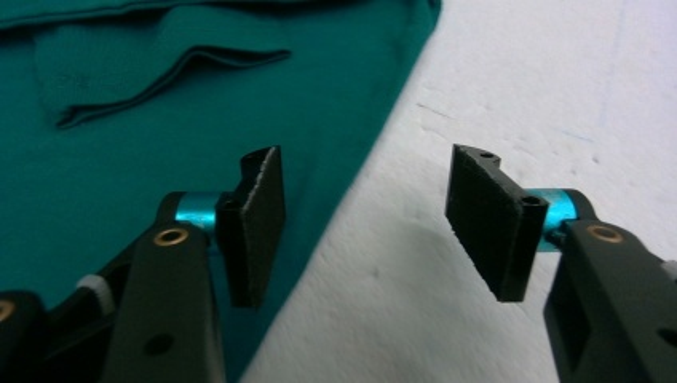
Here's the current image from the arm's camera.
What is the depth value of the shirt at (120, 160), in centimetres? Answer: around 12.3 cm
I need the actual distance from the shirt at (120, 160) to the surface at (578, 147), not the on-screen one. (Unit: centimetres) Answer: around 16.7 cm
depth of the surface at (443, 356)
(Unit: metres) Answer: around 0.095 m
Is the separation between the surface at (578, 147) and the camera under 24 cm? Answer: yes
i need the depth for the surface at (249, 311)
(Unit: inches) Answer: around 3.9 in
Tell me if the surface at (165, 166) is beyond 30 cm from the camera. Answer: no
